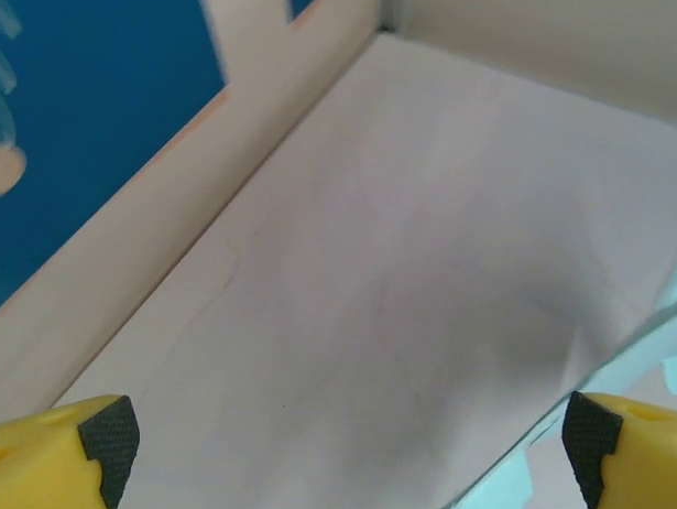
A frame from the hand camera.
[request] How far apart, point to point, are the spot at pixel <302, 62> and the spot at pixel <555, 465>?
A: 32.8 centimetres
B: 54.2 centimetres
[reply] B
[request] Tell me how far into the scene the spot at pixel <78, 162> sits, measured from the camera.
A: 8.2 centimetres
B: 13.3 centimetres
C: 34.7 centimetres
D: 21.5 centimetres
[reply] C
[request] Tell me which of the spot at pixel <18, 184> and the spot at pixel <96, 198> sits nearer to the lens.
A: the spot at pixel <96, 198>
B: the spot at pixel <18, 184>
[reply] B
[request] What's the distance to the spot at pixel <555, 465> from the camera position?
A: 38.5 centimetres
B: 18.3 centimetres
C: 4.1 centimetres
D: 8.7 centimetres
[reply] A
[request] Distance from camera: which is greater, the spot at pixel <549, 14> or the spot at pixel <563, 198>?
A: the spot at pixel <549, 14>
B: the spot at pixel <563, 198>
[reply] A
